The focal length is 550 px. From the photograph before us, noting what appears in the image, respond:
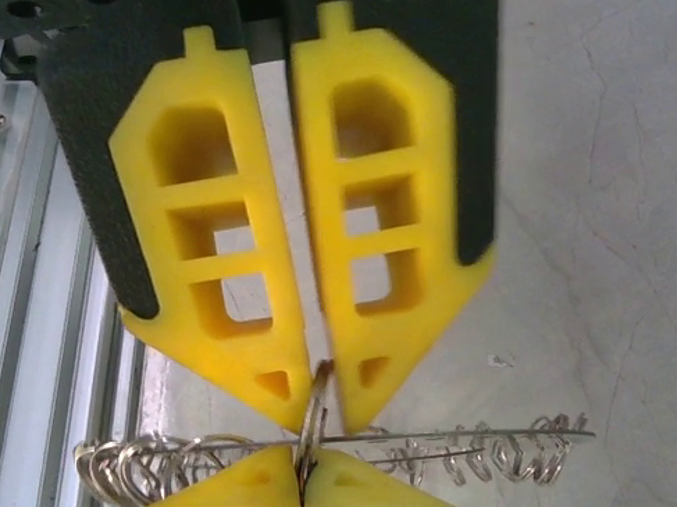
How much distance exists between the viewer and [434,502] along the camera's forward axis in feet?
0.236

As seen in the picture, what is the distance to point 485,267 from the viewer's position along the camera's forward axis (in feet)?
0.269

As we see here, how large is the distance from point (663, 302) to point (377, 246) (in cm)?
23.5

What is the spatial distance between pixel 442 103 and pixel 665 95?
11.28 inches

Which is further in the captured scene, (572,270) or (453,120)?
(572,270)

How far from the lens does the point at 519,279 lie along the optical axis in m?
0.266

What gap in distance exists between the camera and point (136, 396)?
244mm

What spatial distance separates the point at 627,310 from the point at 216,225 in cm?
23.6

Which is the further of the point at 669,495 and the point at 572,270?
the point at 572,270

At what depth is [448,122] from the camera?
2.92 inches

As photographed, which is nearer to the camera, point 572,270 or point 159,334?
point 159,334

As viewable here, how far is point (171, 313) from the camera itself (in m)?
0.078

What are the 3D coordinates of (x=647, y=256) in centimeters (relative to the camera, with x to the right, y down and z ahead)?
(14.6, 0.2, 27.1)

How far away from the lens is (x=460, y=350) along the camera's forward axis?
253mm

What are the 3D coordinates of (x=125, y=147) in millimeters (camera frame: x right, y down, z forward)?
(-28, -14, 70)

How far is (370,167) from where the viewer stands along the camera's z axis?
75 millimetres

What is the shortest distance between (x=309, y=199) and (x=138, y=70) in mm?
28

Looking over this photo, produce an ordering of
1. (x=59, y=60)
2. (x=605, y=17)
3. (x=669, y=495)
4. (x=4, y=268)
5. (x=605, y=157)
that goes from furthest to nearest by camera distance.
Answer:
(x=605, y=17)
(x=605, y=157)
(x=4, y=268)
(x=669, y=495)
(x=59, y=60)

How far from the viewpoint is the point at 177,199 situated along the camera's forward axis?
7.3 cm

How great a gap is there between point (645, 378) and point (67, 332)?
0.268 metres

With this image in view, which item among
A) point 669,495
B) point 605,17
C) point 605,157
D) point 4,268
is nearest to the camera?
point 669,495

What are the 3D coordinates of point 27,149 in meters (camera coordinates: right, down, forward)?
(-0.172, -0.058, 0.289)

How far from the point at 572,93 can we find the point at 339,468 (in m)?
0.280
